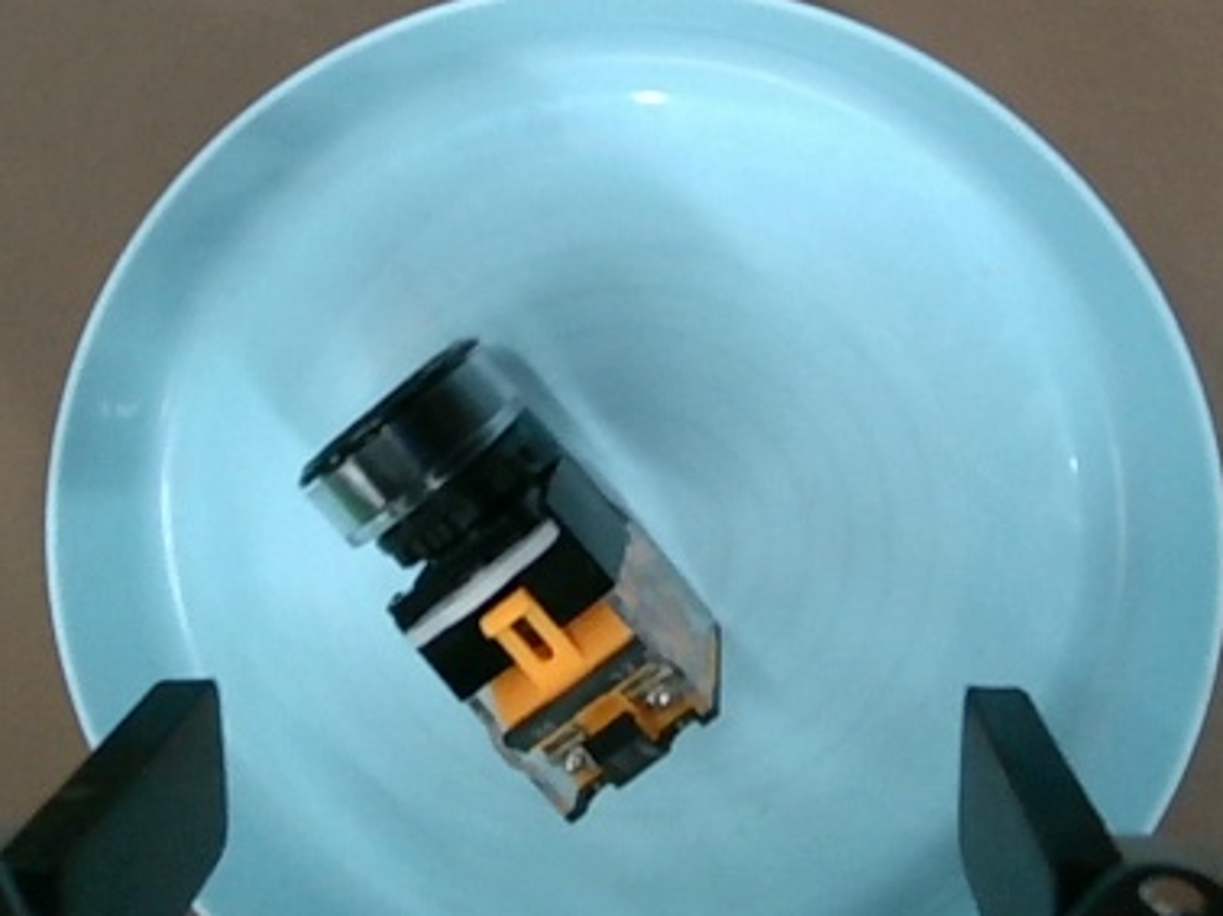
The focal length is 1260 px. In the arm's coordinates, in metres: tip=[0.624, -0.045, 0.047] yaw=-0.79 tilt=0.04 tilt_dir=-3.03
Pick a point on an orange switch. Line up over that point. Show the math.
Orange switch: at (522, 606)
Where the gripper would land: (604, 683)
Gap right in the picture ≈ -0.012 m
Gap up in the picture ≈ 0.012 m
Picture right, in the arm's axes = (cos(yaw), sin(yaw)) = (cos(-0.79), sin(-0.79)) = (0.704, -0.710)
Picture up, in the arm's axes = (-sin(yaw), cos(yaw)) = (0.710, 0.704)
Move = gap right × picture right + gap up × picture up = -0.012 × (0.704, -0.710) + 0.012 × (0.710, 0.704) = (0.000, 0.017) m
Goal = tip + move = (0.624, -0.045) + (0.000, 0.017) = (0.624, -0.028) m
Length of the move = √(0.000² + 0.017²) = 0.017 m
Lined up already (within 0.02 m)? 0.017 < 0.02, so yes
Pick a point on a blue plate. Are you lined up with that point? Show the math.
Blue plate: at (1098, 302)
Where the gripper would land: (604, 683)
Gap right in the picture ≈ 0.077 m
Gap up in the picture ≈ 0.053 m
Picture right, in the arm's axes = (cos(yaw), sin(yaw)) = (cos(-0.79), sin(-0.79)) = (0.704, -0.710)
Picture up, in the arm's axes = (-sin(yaw), cos(yaw)) = (0.710, 0.704)
Move = gap right × picture right + gap up × picture up = 0.077 × (0.704, -0.710) + 0.053 × (0.710, 0.704) = (0.092, -0.017) m
Goal = tip + move = (0.624, -0.045) + (0.092, -0.017) = (0.716, -0.062) m
Length of the move = √(0.092² + (-0.017)²) = 0.094 m
Lined up (within 0.02 m)? 0.094 ≥ 0.02, so no
